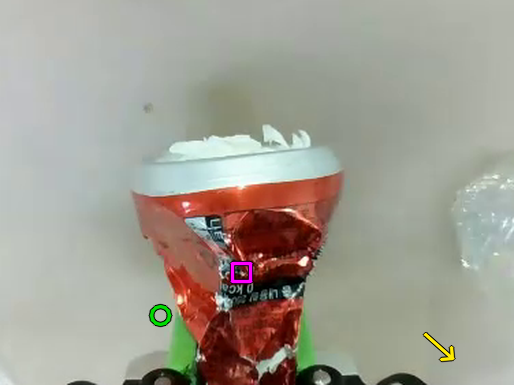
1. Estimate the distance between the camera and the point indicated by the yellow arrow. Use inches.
9.7
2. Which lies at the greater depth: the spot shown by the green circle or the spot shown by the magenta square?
spot shown by the green circle
